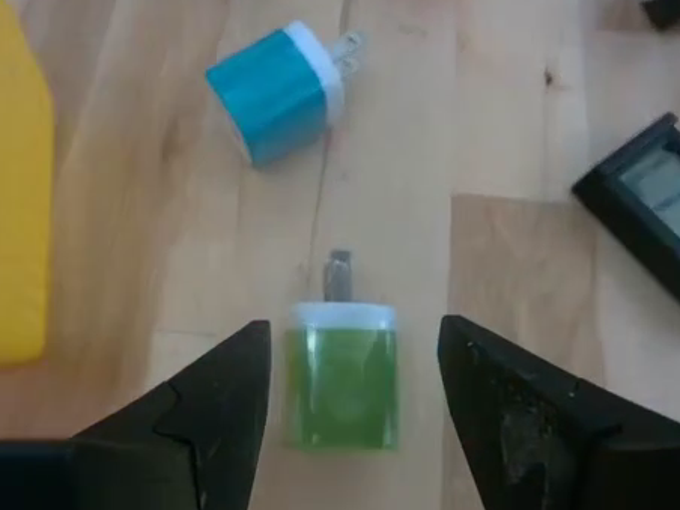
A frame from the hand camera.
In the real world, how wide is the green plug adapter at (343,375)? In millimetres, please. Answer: 26
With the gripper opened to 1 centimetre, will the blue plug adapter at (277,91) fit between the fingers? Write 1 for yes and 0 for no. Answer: 0
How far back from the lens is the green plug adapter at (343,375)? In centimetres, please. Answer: 11.3
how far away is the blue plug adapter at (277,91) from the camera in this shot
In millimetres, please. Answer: 140
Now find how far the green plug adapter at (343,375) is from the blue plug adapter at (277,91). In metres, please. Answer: 0.082
